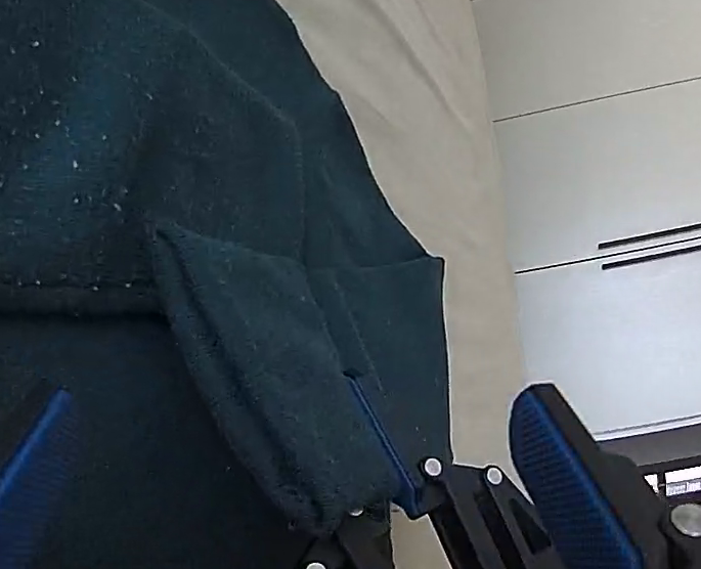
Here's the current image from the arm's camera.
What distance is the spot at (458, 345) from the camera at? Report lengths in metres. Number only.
0.575
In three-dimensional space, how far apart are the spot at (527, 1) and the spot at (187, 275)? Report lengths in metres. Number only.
2.038
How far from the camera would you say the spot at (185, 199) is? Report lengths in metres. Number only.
0.210
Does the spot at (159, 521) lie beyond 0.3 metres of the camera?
nope
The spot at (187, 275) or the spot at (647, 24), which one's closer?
spot at (187, 275)
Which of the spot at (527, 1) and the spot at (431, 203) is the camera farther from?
spot at (527, 1)
